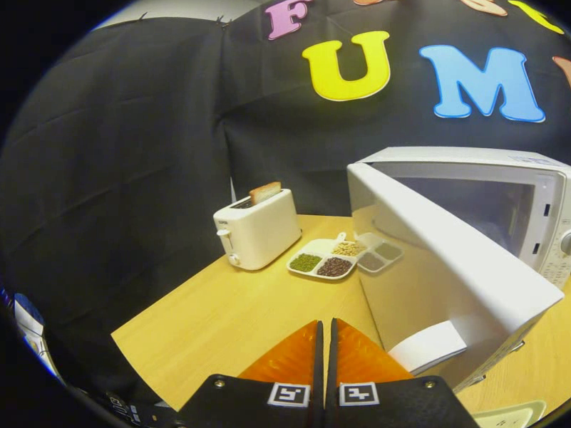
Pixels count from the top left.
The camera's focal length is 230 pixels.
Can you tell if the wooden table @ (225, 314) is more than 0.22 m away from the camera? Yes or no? yes
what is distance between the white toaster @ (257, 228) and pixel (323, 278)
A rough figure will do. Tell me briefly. The estimated distance from pixel (323, 278) to the white toaster @ (257, 228) is 0.19 m.
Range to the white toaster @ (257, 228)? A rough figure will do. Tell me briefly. From where the picture was taken, the white toaster @ (257, 228) is about 0.52 m away.
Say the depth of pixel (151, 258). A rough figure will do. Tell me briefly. From the viewpoint of this photo, pixel (151, 258) is 0.75 m away.
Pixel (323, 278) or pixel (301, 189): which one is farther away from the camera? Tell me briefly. Comparing how far pixel (323, 278) and pixel (301, 189) are from the camera, the farther is pixel (301, 189).
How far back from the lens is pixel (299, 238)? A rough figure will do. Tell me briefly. Pixel (299, 238) is at a depth of 0.67 m.
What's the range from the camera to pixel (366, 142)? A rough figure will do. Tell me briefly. The distance from the camera to pixel (366, 142) is 0.67 m.
